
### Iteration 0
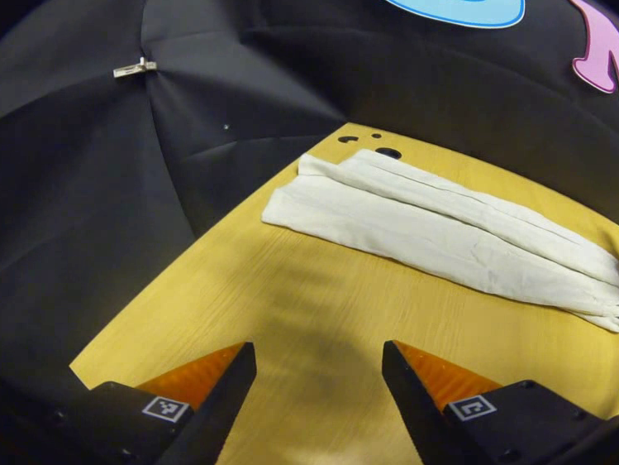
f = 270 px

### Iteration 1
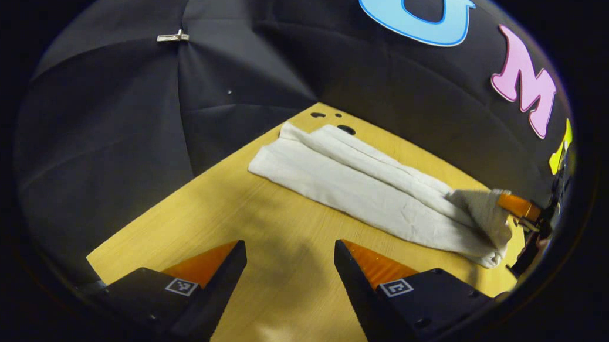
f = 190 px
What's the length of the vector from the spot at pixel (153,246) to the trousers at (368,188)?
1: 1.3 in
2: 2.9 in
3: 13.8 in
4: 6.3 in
3
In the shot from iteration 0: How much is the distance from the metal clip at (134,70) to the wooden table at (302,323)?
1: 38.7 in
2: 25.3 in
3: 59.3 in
2
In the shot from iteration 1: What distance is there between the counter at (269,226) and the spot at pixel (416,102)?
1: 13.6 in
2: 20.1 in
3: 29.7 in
2
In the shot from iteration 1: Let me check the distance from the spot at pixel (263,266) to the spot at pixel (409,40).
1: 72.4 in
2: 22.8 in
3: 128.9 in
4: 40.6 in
2
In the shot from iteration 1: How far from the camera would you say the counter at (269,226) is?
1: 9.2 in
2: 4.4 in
1
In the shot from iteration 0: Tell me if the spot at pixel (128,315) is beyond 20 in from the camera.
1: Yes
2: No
2
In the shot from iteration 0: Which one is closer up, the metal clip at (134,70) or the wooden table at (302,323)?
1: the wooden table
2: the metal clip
1
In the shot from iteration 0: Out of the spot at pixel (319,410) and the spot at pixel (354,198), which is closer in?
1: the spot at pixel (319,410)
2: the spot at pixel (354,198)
1
